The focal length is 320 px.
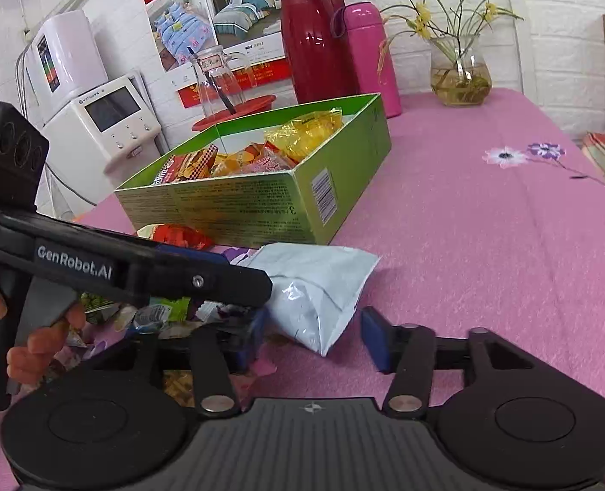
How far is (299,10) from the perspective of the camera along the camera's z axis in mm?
454

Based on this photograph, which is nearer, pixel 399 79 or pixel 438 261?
pixel 438 261

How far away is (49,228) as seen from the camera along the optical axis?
0.084 m

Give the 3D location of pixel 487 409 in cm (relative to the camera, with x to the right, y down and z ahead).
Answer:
(3.5, 3.2, 4.7)

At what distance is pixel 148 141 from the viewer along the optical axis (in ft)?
2.799

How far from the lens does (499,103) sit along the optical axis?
0.414 metres

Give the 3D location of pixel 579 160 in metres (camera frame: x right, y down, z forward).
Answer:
(0.281, -0.083, 0.225)

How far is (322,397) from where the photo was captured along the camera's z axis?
0.476 feet

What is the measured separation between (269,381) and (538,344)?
14.4cm

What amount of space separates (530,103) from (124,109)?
0.971 meters

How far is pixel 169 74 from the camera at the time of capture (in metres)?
0.720

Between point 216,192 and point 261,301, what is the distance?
0.133 metres

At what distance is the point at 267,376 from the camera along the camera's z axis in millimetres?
166

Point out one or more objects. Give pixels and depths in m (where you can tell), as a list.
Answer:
- green cardboard box (269, 207): 0.229 m
- pink bottle (368, 53): 0.422 m
- glass jug (227, 100)
- plant (458, 75): 0.418 m
- white snack pouch (316, 293): 0.140 m
- red thermos (312, 36): 0.472 m

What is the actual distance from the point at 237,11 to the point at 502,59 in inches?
22.48

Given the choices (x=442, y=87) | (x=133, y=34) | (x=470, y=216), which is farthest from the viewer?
(x=133, y=34)

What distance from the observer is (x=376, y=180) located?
0.313 meters

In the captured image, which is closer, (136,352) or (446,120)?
(136,352)
